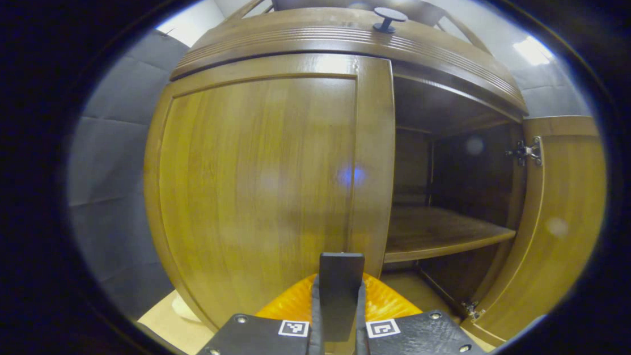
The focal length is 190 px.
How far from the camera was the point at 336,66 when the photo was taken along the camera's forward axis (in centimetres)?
12.8

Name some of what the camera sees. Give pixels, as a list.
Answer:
- cabinet (343, 33)
- hinge (524, 151)
- shelf (440, 235)

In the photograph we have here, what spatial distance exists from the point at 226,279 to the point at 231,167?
0.121 meters

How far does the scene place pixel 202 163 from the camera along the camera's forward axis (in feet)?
0.440

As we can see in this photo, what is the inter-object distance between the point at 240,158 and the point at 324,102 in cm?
7.8

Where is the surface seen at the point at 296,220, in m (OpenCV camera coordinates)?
(-0.014, 0.034, 0.123)

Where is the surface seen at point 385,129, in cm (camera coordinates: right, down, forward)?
(5.0, -4.0, 11.9)

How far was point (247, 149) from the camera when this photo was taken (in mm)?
126

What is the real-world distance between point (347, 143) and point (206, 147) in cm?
11.7

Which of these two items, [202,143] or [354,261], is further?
[202,143]

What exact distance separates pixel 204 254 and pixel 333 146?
0.523 feet

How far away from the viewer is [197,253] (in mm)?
136

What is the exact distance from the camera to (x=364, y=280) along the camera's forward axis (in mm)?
101

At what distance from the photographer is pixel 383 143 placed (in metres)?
0.118

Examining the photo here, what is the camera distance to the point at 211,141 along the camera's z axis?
13.3cm

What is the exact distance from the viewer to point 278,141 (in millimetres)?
124
